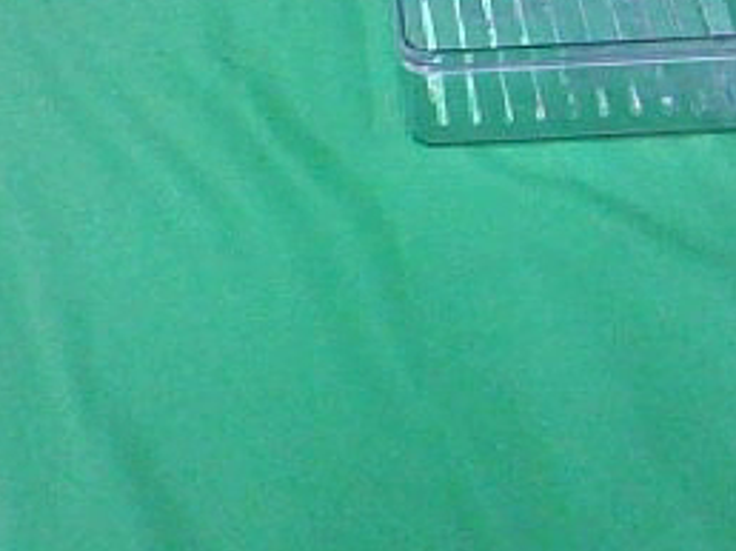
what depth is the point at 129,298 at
about 42.8 cm

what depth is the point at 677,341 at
about 42.4 cm

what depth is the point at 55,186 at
about 45.0 cm

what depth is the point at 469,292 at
about 43.1 cm

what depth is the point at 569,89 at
about 46.2 cm

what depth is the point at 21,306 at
about 42.5 cm

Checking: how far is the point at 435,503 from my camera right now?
about 39.4 cm

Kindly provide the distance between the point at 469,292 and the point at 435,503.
about 6.9 cm

